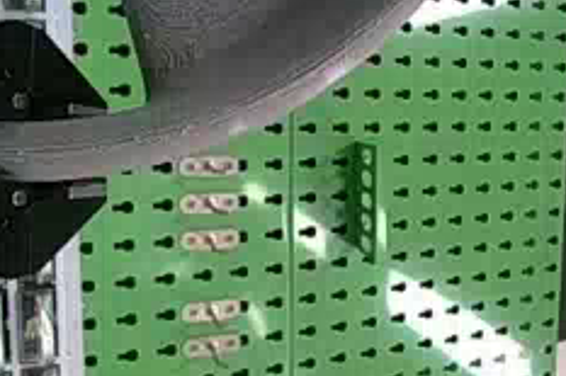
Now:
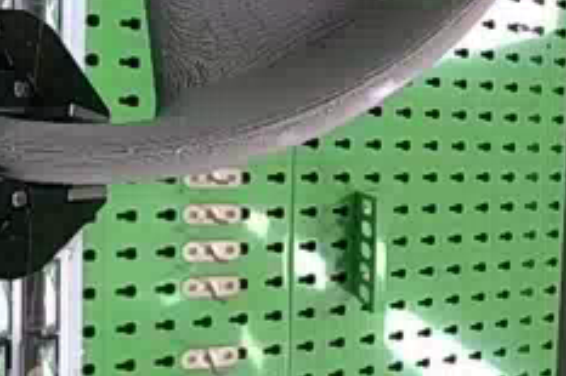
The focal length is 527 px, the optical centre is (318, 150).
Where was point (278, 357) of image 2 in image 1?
[280, 310]
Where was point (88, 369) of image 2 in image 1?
[89, 324]
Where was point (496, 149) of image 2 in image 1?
[497, 98]
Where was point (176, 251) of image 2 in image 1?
[173, 203]
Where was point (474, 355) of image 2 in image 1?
[476, 306]
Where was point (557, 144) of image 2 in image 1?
[559, 92]
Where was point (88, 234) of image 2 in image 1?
hidden
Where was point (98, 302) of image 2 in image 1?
[96, 256]
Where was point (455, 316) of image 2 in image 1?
[457, 267]
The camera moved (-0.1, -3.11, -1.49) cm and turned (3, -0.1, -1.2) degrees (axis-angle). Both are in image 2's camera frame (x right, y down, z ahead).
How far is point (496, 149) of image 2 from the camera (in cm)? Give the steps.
Same point in image 1: (497, 98)
Lens distortion: small
With the camera's turn undone = (497, 98) rotated by (-3, 0.1, 1.2) degrees = (498, 129)
Disparity in y = 129 − 149 = -20 px
Pixels from centre = 129 − 150 = -21 px
Depth = (focal length × move down − pixels from centre × move ahead) ÷ disparity = (527 × (-3.11) − (-21) × (-1.49)) ÷ (-20) = (-1638.97 − 31.29) ÷ (-20) = -1670.26 ÷ (-20) = 83.5 cm
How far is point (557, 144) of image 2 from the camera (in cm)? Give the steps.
Same point in image 1: (559, 92)
Lens distortion: small
With the camera's turn undone = (559, 92) rotated by (-3, 0.1, 1.2) degrees = (560, 125)
Disparity in y = 125 − 144 = -19 px
Pixels from centre = 125 − 150 = -25 px
Depth = (focal length × move down − pixels from centre × move ahead) ÷ disparity = (527 × (-3.11) − (-25) × (-1.49)) ÷ (-19) = (-1638.97 − 37.25) ÷ (-19) = -1676.22 ÷ (-19) = 88.2 cm
